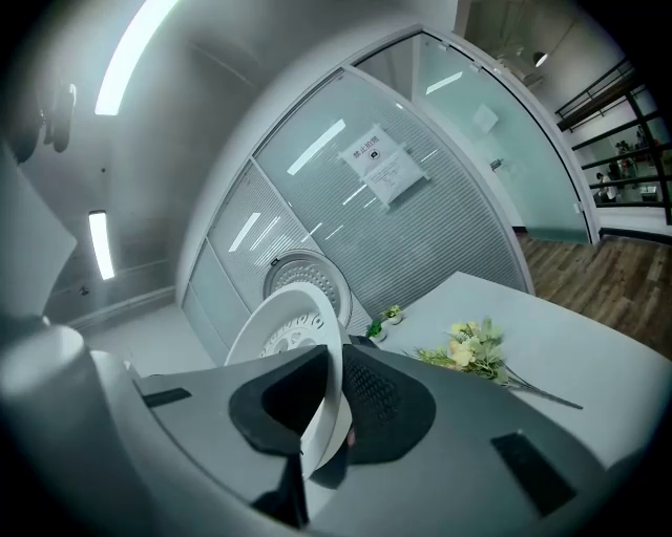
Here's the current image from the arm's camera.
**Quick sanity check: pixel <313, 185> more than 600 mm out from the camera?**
Yes.

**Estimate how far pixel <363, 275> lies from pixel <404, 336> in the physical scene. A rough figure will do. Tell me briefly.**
Just about 556 mm.

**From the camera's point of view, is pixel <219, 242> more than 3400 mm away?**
No.

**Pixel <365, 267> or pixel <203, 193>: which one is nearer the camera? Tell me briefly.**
Looks like pixel <365, 267>.

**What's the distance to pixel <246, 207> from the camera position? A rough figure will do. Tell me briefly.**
Maybe 1283 mm.

